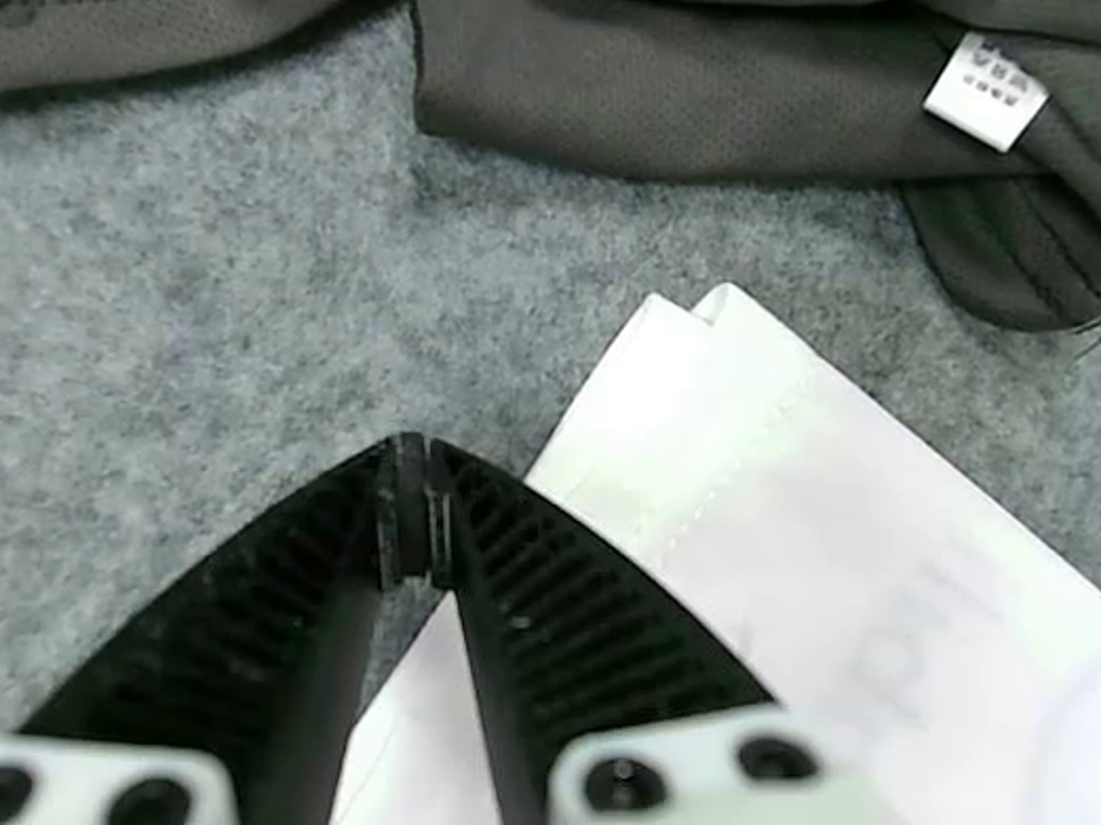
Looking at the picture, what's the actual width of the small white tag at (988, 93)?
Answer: 1.4 cm.
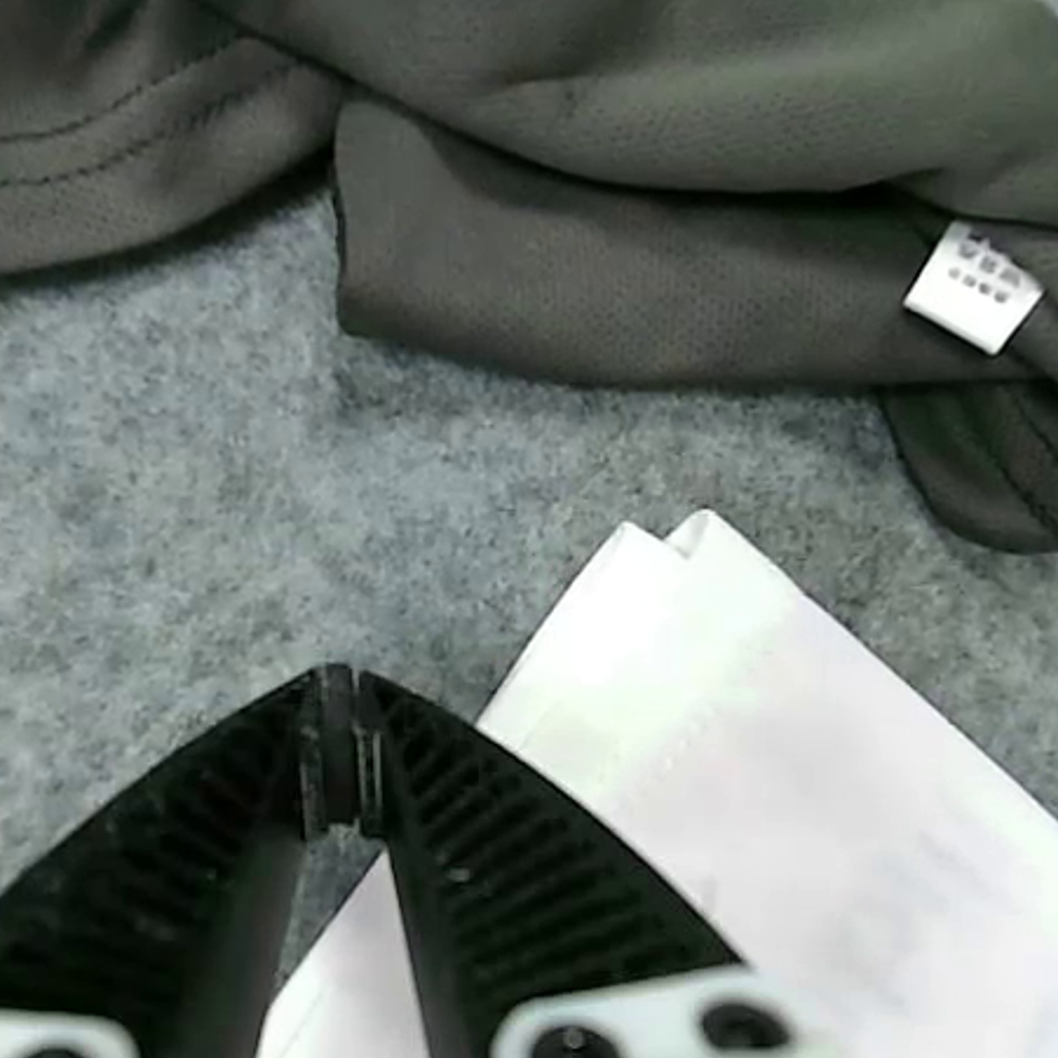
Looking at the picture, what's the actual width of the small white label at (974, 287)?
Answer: 1.4 cm.
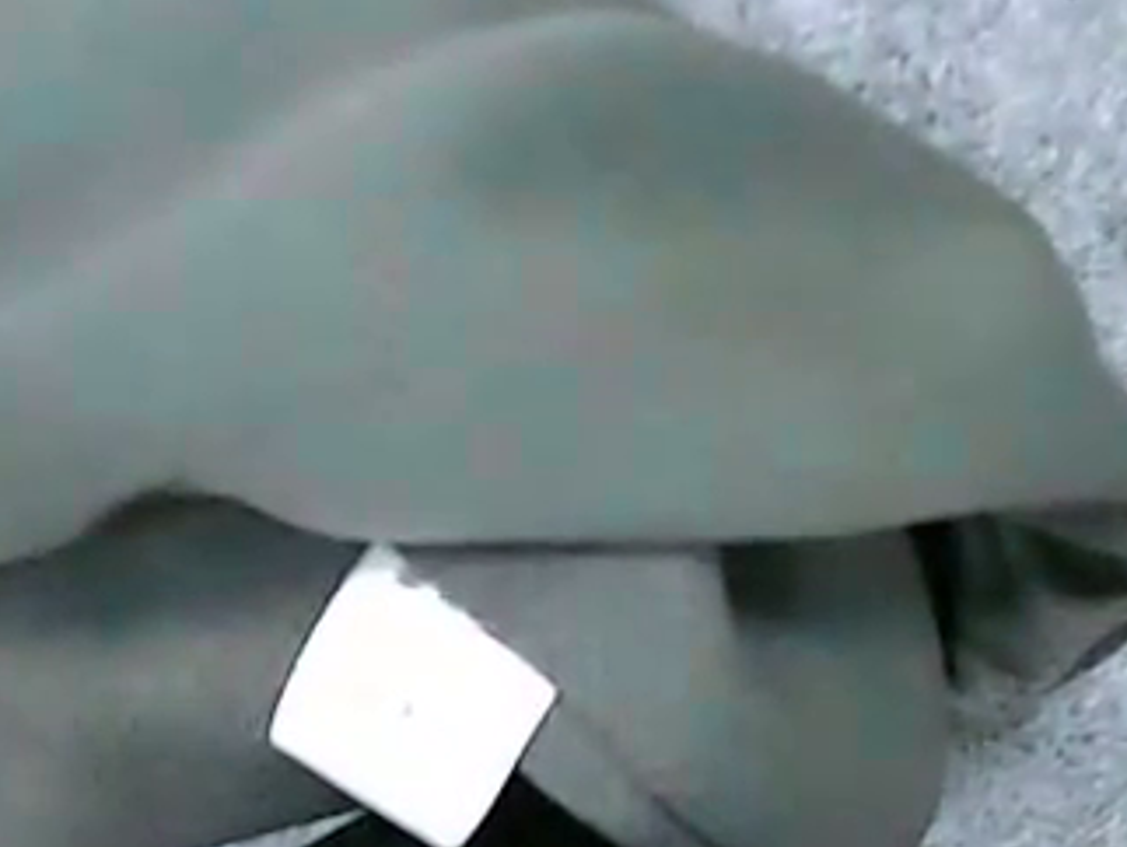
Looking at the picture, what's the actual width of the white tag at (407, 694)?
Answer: 2.1 cm.
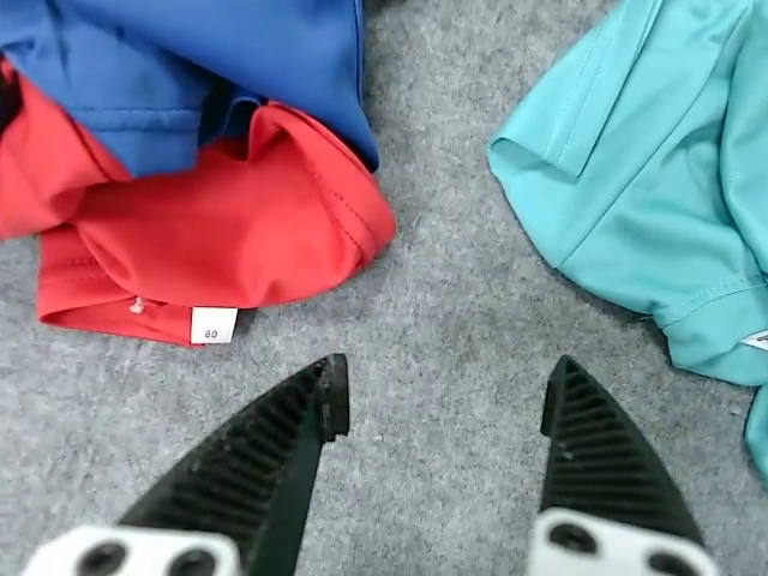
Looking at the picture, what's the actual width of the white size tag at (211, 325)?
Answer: 1.5 cm.
